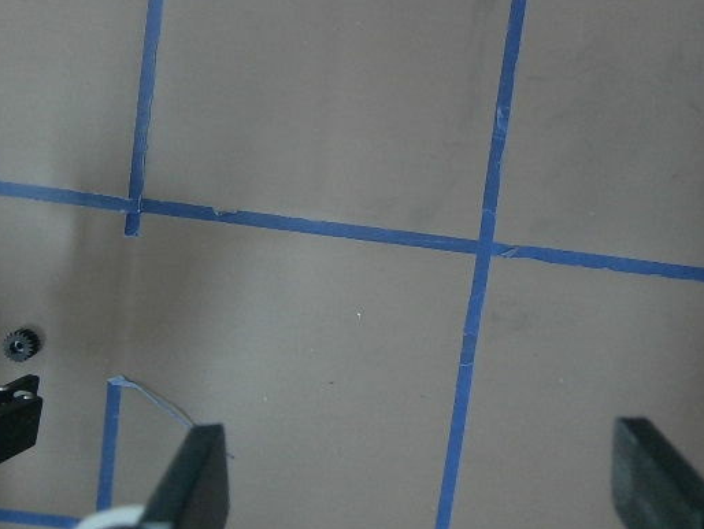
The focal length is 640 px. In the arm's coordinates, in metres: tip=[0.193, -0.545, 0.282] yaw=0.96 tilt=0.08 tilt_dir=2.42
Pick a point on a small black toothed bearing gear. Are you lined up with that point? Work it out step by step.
Small black toothed bearing gear: pixel (19, 343)
Spot straight below the gripper: (383, 277)
Error right in the picture ≈ -0.257 m
Error up in the picture ≈ -0.041 m
Picture right, in the arm's axes = (cos(yaw), sin(yaw)) = (cos(0.96), sin(0.96)) = (0.574, 0.819)
Picture up, in the arm's axes = (-sin(yaw), cos(yaw)) = (-0.819, 0.574)
Move = error right * picture right + error up * picture up = -0.257 * (0.574, 0.819) + (-0.041) * (-0.819, 0.574) = (-0.114, -0.234) m
Target = tip + move = (0.193, -0.545) + (-0.114, -0.234) = (0.079, -0.779) m
Length of the move = sqrt((-0.114)^2 + (-0.234)^2) = 0.260 m
Lined up (within 0.02 m)? 0.260 >= 0.02, so no
